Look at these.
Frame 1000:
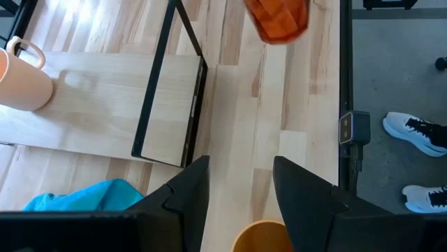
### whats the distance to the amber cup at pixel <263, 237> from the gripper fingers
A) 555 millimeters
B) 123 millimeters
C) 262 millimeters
C

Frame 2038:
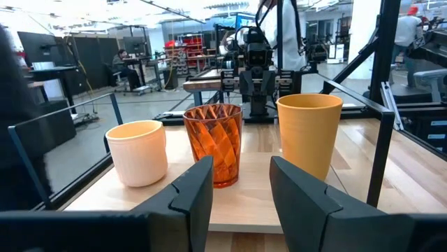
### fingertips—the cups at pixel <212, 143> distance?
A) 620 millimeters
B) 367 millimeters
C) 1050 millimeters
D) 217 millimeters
D

